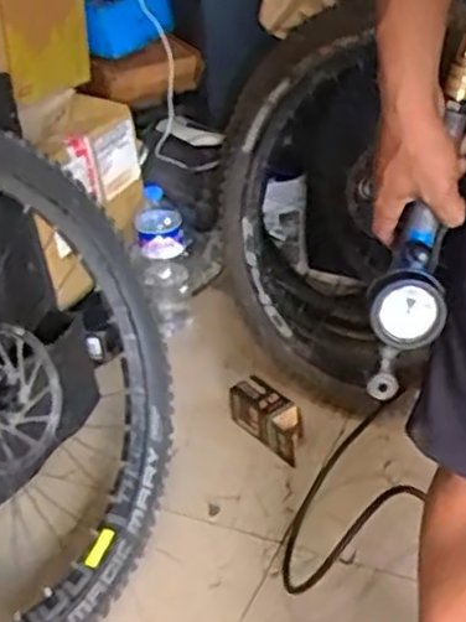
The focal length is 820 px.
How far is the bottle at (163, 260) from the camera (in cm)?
159.4
